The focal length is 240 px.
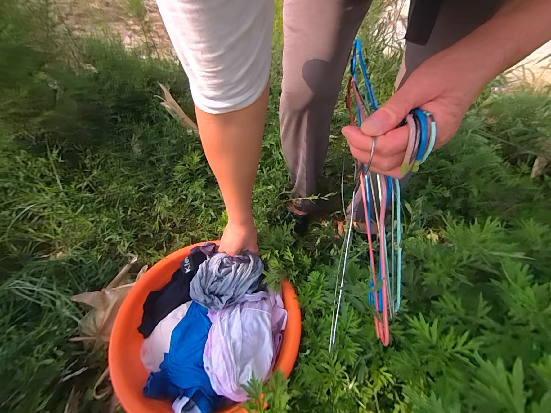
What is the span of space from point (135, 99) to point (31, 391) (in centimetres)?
87.7

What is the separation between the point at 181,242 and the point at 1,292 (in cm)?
34.7

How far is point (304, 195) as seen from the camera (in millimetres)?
648

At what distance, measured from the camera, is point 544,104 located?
869 mm

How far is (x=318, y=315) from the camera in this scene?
480mm

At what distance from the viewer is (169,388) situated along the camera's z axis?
0.417 metres

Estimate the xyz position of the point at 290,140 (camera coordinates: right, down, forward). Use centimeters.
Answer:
(3.2, -14.1, 51.0)

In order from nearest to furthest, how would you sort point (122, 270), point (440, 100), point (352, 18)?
point (440, 100) < point (352, 18) < point (122, 270)

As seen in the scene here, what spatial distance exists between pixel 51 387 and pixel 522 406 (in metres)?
0.650

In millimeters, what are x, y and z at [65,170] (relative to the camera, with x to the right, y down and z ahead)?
(-646, -111, 731)

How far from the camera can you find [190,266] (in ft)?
1.661

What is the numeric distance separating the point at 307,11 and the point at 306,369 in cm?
58.3

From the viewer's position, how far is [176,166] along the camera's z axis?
2.270 feet

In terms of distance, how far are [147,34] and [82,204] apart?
32.92 inches

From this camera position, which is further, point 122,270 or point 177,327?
point 122,270

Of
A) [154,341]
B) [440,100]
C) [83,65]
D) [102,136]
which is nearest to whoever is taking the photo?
[440,100]

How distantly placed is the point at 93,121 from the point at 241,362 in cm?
85.4

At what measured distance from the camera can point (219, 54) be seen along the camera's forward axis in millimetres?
209

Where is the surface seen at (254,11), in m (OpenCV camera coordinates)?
(-0.017, -0.159, 0.194)

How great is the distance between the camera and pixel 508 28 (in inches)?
7.50

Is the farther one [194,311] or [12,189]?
[12,189]

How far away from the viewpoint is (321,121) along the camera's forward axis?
1.522 feet

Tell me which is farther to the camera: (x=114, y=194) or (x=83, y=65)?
(x=83, y=65)
